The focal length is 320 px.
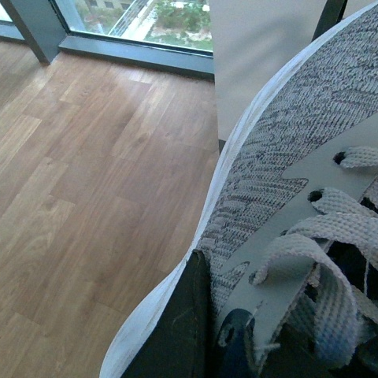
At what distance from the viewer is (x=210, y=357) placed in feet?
0.220

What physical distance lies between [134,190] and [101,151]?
20.9cm

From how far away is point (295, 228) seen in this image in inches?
2.81

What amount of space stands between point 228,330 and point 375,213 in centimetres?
4.4

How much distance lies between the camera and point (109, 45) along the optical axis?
1253mm

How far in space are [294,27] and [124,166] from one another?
638mm

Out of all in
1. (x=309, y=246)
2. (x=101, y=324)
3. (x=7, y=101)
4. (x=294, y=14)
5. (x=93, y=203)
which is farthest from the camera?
(x=7, y=101)

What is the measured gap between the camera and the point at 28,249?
86.6cm

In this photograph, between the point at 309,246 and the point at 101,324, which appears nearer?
the point at 309,246

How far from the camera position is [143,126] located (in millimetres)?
1049

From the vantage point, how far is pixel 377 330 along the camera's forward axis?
0.244 feet

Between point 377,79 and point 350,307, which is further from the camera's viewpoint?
point 377,79

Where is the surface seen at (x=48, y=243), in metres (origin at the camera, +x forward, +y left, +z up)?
(0.867, 0.396, -0.154)

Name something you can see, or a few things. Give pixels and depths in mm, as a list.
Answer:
- pale wood floor [45,157]: 1039 mm

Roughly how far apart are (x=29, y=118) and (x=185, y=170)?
2.159 feet

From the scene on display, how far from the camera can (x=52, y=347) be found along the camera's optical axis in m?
0.718

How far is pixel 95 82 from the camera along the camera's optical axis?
1207mm

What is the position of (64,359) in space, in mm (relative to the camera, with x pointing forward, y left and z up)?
(701, 287, -392)
